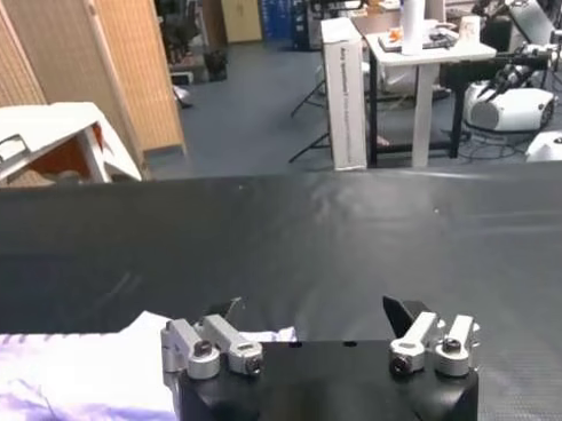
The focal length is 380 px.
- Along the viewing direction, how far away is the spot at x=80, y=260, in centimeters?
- Looks like 48 centimeters.
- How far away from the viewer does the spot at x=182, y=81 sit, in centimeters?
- About 483 centimeters from the camera.
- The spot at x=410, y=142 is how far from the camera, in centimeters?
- About 261 centimeters.
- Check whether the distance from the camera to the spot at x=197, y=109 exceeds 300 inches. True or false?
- false
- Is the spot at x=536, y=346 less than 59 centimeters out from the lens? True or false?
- true
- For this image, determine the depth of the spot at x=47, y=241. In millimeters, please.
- 529 millimeters, roughly.
